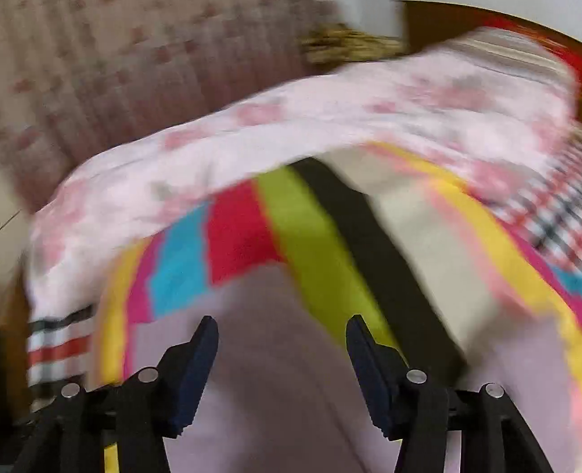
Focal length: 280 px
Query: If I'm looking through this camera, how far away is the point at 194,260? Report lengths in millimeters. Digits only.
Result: 252
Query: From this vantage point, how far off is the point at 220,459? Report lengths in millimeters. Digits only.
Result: 125
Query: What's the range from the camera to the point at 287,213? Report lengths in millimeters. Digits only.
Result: 258
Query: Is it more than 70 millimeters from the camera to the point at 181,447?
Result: Yes.
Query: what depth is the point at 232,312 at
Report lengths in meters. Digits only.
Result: 0.197
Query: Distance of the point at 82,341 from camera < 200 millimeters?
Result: No.
